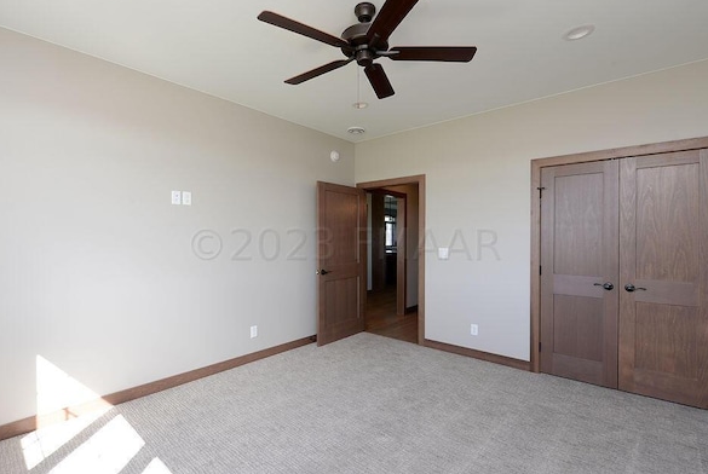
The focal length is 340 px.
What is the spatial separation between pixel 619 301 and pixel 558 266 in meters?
0.55

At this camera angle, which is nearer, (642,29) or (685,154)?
(642,29)

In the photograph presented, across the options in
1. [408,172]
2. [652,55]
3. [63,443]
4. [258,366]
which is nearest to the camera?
[63,443]

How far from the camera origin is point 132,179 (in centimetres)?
287

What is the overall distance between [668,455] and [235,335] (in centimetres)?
356

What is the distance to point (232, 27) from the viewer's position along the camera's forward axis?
2.31m

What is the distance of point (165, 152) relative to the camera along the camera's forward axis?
3078 mm

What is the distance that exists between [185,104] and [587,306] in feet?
14.0

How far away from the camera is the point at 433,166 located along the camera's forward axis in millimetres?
4300

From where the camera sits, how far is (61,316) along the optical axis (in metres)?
2.50

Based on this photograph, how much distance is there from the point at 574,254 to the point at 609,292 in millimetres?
429

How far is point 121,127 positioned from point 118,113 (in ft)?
0.38

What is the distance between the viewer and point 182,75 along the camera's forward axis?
2.99m

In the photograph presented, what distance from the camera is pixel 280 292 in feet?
13.3

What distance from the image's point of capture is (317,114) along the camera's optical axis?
393cm

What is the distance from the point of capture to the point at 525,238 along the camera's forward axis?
359 centimetres

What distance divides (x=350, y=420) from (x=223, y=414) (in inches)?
39.2

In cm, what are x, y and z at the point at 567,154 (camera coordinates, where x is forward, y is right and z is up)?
(338, 205, 80)

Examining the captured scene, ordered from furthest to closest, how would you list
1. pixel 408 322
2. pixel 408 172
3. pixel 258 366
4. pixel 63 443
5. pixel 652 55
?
1. pixel 408 322
2. pixel 408 172
3. pixel 258 366
4. pixel 652 55
5. pixel 63 443

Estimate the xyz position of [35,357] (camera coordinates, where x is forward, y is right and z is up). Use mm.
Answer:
(2385, -2294, -869)

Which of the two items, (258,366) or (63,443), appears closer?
(63,443)

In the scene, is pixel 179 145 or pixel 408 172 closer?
pixel 179 145

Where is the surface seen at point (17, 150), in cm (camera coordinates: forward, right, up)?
(232, -233, 60)
